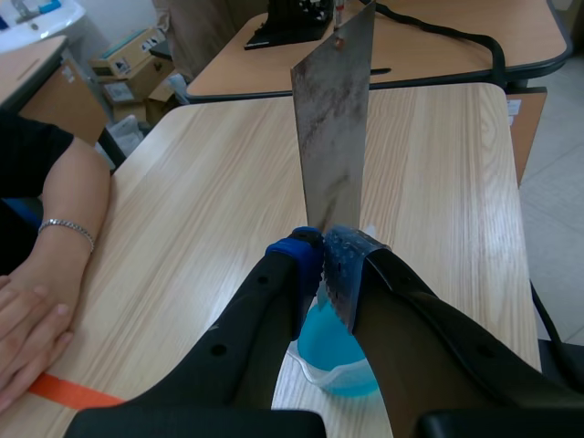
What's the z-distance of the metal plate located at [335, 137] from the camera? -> 4.8in.
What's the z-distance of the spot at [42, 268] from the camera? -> 15.5in.
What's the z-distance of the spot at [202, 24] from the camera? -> 40.6in.
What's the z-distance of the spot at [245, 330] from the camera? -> 2.8in.
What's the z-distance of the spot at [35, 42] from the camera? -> 61.7in.
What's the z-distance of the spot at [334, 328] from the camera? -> 11.9in.
